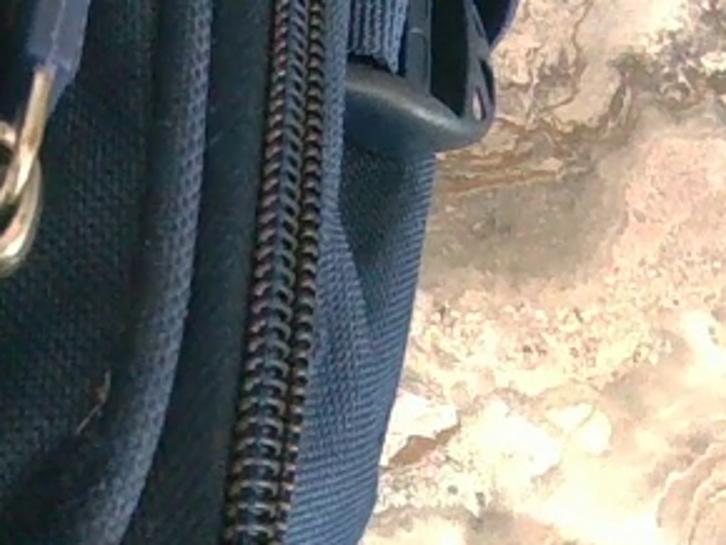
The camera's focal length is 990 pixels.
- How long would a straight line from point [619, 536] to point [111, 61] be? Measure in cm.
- 16.9 centimetres
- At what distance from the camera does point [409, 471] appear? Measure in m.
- 0.208 metres
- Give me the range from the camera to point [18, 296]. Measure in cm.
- 9.1 centimetres
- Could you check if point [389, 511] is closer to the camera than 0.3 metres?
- Yes
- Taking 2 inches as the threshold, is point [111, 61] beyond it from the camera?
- Yes
